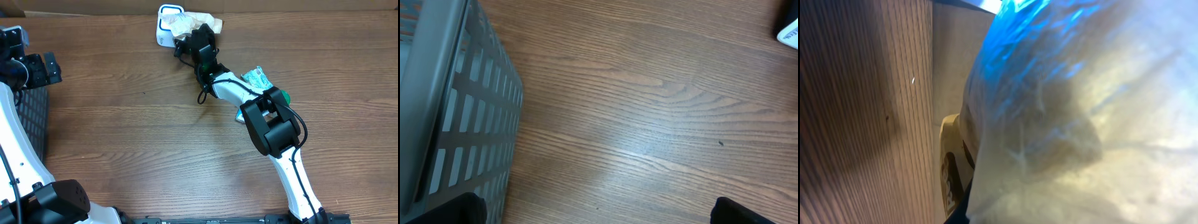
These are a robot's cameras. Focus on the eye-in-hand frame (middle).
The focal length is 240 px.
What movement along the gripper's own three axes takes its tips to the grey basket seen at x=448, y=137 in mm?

83 mm left / 6 mm up / 46 mm forward

